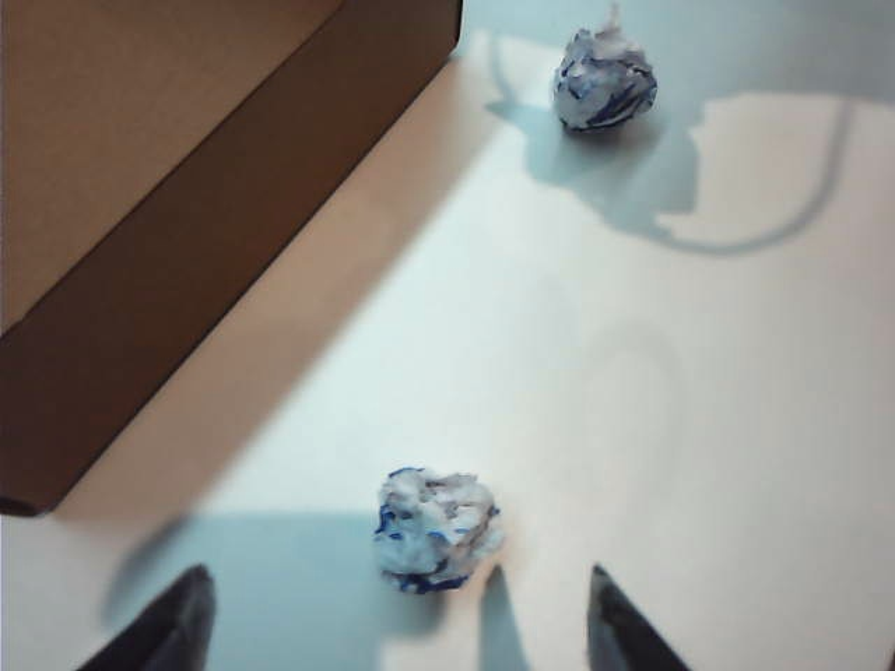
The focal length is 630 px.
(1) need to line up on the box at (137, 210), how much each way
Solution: Slide 6 cm left and 4 cm up.
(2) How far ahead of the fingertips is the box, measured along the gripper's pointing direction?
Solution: The box: 7 cm.
